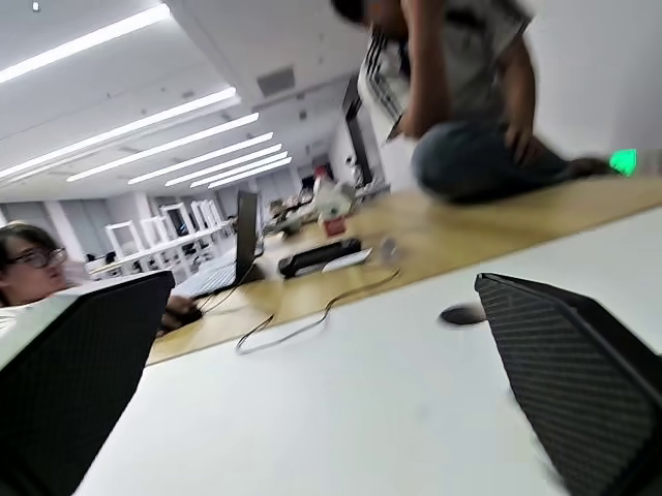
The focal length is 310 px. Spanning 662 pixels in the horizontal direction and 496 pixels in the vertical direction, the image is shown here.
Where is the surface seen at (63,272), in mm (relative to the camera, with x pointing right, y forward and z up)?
(-753, 879, -22)

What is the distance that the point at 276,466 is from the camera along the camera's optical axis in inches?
8.46

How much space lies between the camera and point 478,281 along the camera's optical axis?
9.1cm

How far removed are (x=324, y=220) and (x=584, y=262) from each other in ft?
1.96

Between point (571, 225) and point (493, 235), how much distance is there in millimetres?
109

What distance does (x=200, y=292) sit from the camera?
2.594 feet

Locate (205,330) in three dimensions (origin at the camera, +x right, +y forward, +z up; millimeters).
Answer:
(-216, 534, -112)

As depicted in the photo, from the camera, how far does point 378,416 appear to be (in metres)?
0.23

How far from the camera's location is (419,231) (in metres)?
0.73

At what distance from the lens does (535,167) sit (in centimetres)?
77.4

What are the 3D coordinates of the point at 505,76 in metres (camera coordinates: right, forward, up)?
(0.500, 0.903, 0.541)

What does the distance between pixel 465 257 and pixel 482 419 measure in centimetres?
32.2

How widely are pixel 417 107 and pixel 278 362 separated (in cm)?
77.9

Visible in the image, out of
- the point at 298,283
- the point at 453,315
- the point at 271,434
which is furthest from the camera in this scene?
the point at 298,283

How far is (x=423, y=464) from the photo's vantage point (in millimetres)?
184

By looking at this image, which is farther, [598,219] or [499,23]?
[499,23]

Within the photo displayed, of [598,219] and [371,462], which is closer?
[371,462]

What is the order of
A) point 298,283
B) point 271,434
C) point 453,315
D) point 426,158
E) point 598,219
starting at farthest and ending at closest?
point 426,158 → point 298,283 → point 598,219 → point 453,315 → point 271,434

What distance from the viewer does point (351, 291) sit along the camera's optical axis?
0.49m

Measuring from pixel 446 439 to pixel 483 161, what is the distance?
29.29 inches

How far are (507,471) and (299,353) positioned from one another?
228 mm

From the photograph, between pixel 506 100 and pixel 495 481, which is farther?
pixel 506 100

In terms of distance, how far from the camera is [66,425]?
2.13 inches
